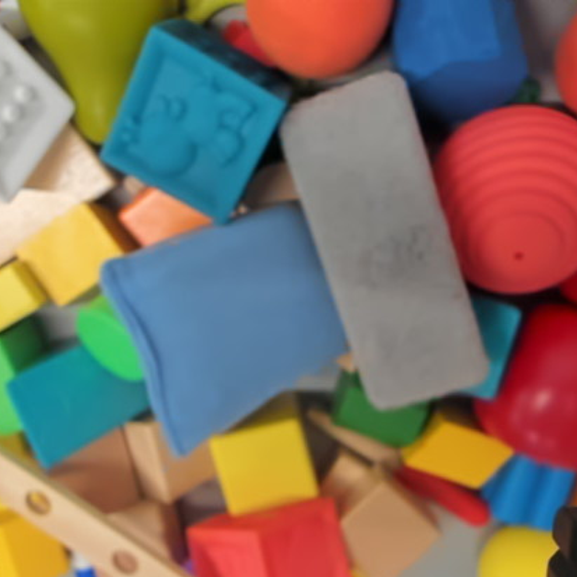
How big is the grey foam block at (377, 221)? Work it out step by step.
Physical span ≈ 12.1 cm
Edges: (336, 89), (432, 397)
Apparent span = √((432 - 336)² + (397 - 89)²) = 323 px
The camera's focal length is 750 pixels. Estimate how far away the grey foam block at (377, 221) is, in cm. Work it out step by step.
Depth = focal length · physical span / apparent span = 750 · 12.1 / 323 = 28.1 cm
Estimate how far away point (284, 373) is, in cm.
30.4
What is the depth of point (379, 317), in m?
0.29
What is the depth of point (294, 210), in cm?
29.8
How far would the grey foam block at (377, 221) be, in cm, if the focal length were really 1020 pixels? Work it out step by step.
Depth = focal length · physical span / apparent span = 1020 · 12.1 / 323 = 38.2 cm
